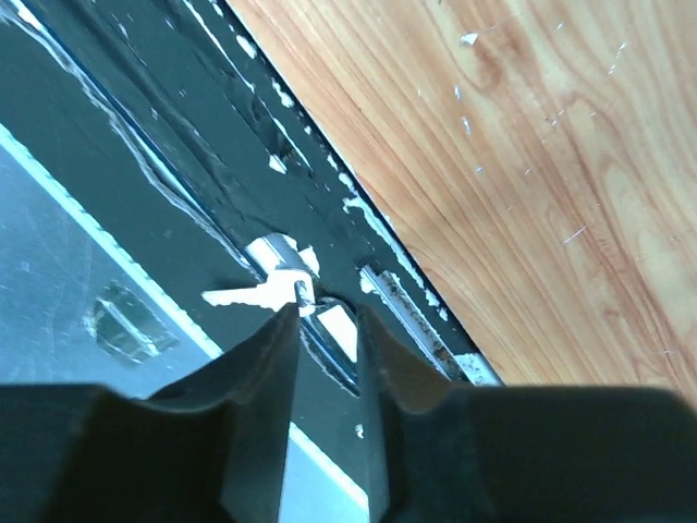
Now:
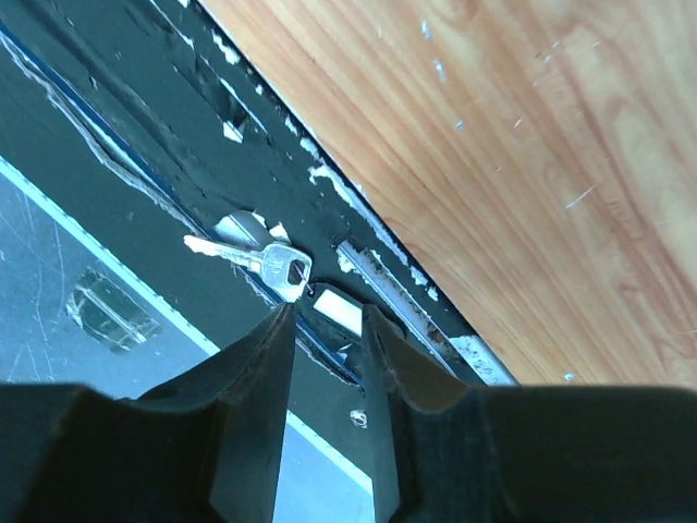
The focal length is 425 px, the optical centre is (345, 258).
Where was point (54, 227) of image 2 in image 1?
[87, 240]
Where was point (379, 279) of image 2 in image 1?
[394, 300]
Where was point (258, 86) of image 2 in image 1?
[307, 127]
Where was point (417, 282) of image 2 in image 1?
[430, 304]
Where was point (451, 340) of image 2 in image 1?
[456, 357]
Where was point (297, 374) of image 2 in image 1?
[307, 387]
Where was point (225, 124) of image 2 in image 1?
[272, 157]
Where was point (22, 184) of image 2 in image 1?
[62, 199]
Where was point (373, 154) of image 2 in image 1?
[402, 190]
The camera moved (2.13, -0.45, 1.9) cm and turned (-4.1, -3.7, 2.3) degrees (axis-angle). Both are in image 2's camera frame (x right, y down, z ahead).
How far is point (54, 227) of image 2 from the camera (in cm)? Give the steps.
Same point in image 1: (87, 240)
Lens distortion: small
Without the rotation = (87, 240) rotated by (4.1, 3.7, -2.3) degrees = (121, 220)
Disparity in x = 121 - 54 = 67 px
Pixels from centre = 121 - 345 = -224 px
Depth = (focal length × move right - pixels from centre × move ahead) / disparity = (425 × 2.13 - (-224) × 1.9) / 67 = (905.25 - (-425.6)) / 67 = 1330.85 / 67 = 19.9 cm
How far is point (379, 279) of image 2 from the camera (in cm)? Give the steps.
Same point in image 1: (394, 300)
Lens distortion: small
Without the rotation = (394, 300) rotated by (4.1, 3.7, -2.3) degrees = (423, 267)
Disparity in x = 423 - 379 = 44 px
Pixels from centre = 423 - 345 = 78 px
Depth = (focal length × move right - pixels from centre × move ahead) / disparity = (425 × 2.13 - 78 × 1.9) / 44 = (905.25 - 148.2) / 44 = 757.05 / 44 = 17.2 cm
